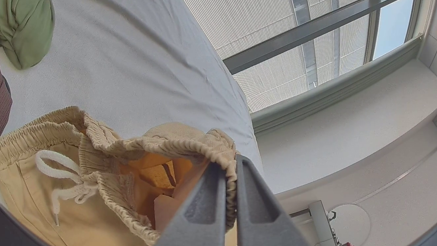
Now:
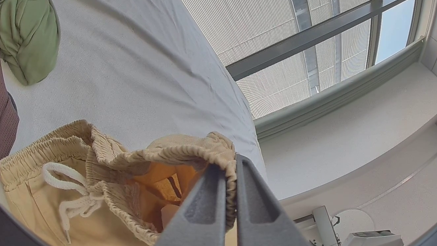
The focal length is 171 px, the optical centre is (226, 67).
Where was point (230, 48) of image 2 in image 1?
[229, 43]
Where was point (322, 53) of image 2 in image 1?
[320, 48]
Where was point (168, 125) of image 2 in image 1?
[162, 114]
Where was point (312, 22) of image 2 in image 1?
[311, 17]
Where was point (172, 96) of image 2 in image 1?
[166, 85]
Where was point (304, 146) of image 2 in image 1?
[301, 141]
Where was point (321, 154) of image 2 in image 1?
[317, 149]
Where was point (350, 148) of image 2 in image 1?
[347, 143]
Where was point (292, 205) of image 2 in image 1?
[288, 199]
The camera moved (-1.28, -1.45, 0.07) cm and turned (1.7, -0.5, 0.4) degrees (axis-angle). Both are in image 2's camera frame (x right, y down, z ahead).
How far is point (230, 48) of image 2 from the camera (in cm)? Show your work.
Match in image 1: (229, 43)
Lens distortion: small
With the camera's turn undone = (229, 43) rotated by (-1.7, 0.5, -0.4) degrees = (230, 48)
Shift in x = 230 - 230 = 0 px, too small to triangulate
Depth ≈ 147.5 cm
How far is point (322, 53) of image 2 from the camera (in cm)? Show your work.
Match in image 1: (320, 48)
Lens distortion: too large to triangulate
Depth ≈ 152.2 cm
